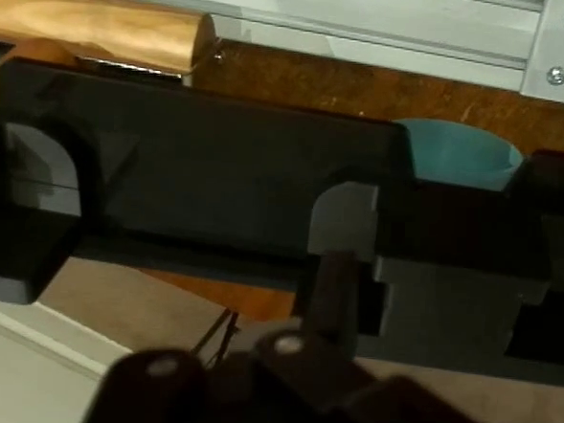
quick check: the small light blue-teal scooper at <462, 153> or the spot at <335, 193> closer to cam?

The spot at <335, 193>.

